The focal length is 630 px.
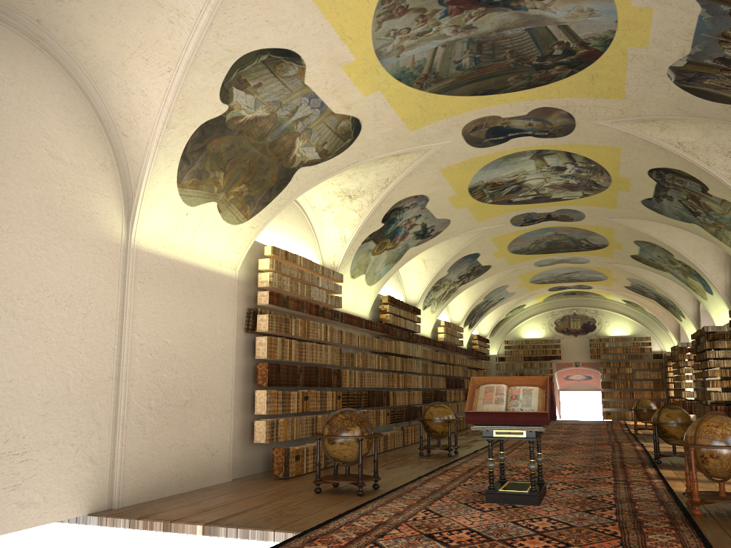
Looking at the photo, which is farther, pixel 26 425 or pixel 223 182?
pixel 223 182

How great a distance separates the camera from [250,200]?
490 inches

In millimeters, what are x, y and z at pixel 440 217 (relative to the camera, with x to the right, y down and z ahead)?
(2257, -2078, 19147)

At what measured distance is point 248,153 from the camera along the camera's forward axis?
1144 cm

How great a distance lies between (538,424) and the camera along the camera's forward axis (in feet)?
31.4

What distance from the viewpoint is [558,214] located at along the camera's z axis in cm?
2092

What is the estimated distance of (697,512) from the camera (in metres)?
8.83

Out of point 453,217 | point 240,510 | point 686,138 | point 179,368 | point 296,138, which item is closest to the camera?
point 240,510

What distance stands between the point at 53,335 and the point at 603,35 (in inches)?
370

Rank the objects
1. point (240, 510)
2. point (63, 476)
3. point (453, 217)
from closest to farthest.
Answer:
point (63, 476)
point (240, 510)
point (453, 217)

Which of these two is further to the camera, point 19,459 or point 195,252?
point 195,252

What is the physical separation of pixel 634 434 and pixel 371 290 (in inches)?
522

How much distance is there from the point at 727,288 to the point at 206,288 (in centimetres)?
1741

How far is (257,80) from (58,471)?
21.2 feet

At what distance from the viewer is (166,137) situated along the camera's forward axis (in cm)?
982

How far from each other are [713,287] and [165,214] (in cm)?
1840

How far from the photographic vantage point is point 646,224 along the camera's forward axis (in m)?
20.4

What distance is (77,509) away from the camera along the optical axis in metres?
8.90

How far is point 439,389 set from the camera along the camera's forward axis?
95.0 feet

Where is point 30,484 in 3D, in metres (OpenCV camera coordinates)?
(-4.34, 2.56, 8.20)

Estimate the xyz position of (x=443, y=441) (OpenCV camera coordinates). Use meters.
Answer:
(2.71, 5.37, 21.97)

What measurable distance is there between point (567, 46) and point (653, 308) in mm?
28378

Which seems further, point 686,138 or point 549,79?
point 686,138
